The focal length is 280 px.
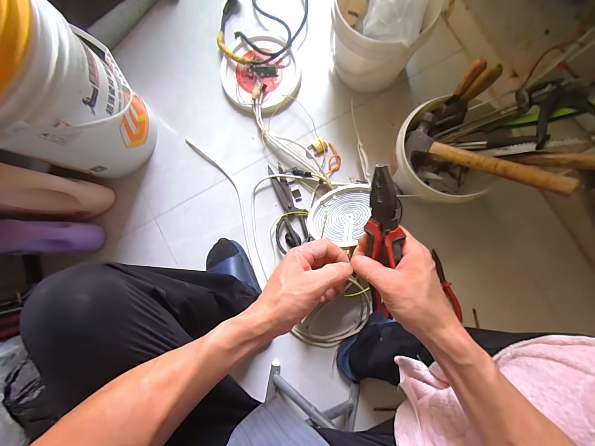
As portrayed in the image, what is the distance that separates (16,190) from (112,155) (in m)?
0.20

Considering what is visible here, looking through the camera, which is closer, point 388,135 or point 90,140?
point 90,140

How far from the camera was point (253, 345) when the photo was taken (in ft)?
0.99

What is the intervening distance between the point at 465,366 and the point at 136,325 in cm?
35.2

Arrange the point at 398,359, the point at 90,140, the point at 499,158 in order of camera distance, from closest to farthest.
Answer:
the point at 398,359 < the point at 499,158 < the point at 90,140

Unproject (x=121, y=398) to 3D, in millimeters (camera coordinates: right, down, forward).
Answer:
(-166, 166, 260)

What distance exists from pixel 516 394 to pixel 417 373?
20.0 cm

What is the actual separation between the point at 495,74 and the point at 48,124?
81.4 cm

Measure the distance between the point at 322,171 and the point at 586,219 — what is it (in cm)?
62.4

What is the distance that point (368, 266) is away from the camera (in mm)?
322

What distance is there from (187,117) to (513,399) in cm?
88.4

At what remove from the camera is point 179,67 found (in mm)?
813

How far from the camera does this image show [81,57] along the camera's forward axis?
52.1cm

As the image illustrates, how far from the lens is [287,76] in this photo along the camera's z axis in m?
0.77

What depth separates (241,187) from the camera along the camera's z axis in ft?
2.50

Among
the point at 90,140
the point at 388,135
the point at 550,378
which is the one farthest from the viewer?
the point at 388,135

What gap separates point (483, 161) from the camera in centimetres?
54.1

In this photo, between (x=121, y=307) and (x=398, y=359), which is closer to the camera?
(x=121, y=307)

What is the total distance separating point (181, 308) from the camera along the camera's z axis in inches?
15.55

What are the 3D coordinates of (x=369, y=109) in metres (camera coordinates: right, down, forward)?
(0.201, -0.318, 0.770)

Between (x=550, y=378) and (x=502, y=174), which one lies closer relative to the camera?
(x=550, y=378)

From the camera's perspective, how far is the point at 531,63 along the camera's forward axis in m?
0.66

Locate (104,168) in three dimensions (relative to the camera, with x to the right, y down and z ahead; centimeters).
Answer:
(-50.2, -14.3, 71.8)
